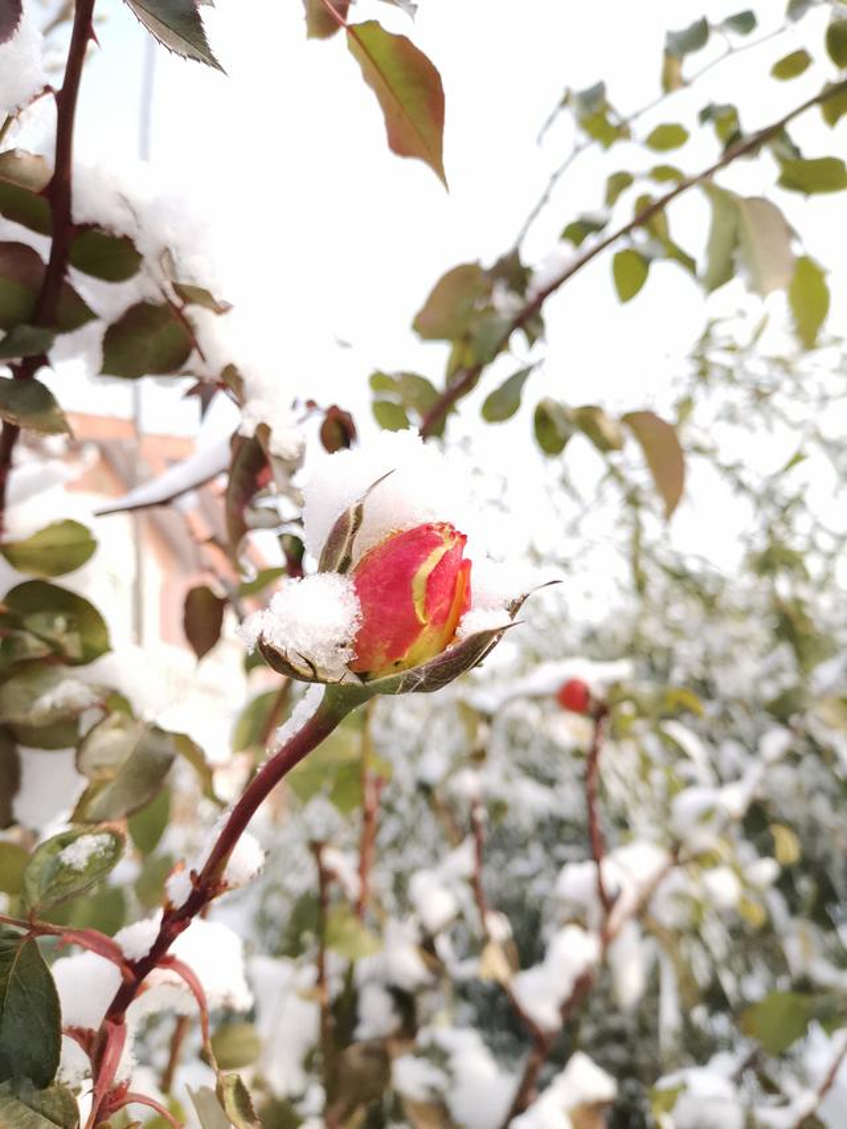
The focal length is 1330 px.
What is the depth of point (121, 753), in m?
0.34
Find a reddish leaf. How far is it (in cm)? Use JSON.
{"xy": [402, 91], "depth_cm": 29.5}
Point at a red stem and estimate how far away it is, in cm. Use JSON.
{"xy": [216, 867], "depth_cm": 22.6}
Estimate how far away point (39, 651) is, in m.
0.36
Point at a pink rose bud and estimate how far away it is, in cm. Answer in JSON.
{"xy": [409, 598], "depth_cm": 20.9}
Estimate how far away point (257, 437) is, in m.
0.31
